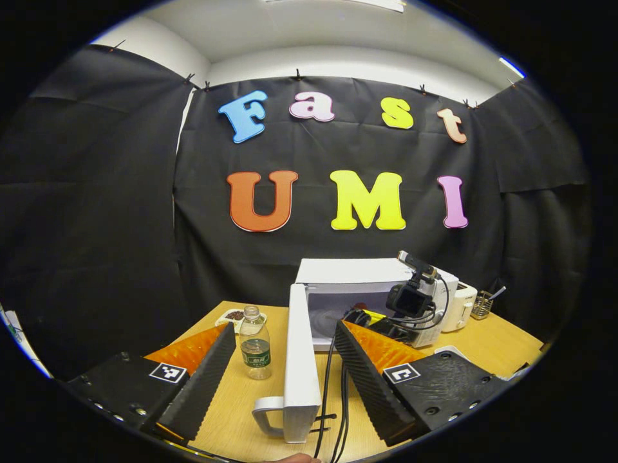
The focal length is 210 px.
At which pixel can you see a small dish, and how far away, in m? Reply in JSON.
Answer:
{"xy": [236, 316], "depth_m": 0.612}

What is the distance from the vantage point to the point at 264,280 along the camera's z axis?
2.817 feet

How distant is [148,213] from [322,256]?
0.762 meters

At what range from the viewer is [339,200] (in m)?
0.865

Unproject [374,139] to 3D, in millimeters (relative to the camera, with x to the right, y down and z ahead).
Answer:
(325, -496, 863)

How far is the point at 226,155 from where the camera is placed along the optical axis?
33.16 inches

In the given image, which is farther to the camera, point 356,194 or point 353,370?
point 356,194

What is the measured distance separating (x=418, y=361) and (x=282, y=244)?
2.638ft

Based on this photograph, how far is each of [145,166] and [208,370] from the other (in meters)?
0.896

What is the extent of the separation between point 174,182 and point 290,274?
28.41 inches

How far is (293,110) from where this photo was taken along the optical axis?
850 mm

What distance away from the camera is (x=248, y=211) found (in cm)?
84.8

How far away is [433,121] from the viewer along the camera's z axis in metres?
0.850

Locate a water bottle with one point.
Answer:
(254, 341)

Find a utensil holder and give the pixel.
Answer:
[483, 306]

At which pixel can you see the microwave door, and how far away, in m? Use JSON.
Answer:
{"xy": [300, 361], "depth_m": 0.170}

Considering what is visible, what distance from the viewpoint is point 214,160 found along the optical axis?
83.5 centimetres

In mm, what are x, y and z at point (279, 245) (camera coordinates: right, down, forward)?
(-126, 66, 858)

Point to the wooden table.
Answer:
[243, 399]

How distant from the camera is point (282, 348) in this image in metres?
0.480

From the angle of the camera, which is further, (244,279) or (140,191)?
(244,279)

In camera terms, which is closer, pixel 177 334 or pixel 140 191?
pixel 140 191
